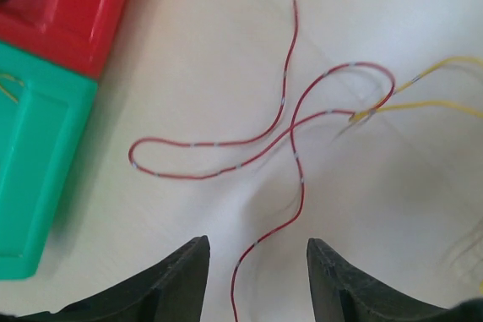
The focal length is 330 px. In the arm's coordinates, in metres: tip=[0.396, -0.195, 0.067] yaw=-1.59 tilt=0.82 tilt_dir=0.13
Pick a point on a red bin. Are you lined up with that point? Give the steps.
Red bin: at (69, 33)
Spot straight below the gripper: (272, 228)
Error right in the image: about -0.088 m
Error up in the image: about 0.097 m
Image right, in the arm's axes = (cos(yaw), sin(yaw)) = (cos(-1.59), sin(-1.59)) = (-0.019, -1.000)
Image up, in the arm's axes = (-sin(yaw), cos(yaw)) = (1.000, -0.019)
Move = error right * image right + error up * image up = -0.088 * (-0.019, -1.000) + 0.097 * (1.000, -0.019) = (0.099, 0.086) m
New position = tip + move = (0.396, -0.195) + (0.099, 0.086) = (0.495, -0.109) m
Distance to move = sqrt(0.099^2 + 0.086^2) = 0.131 m
Lined up (within 0.02 m)? 0.131 >= 0.02, so no
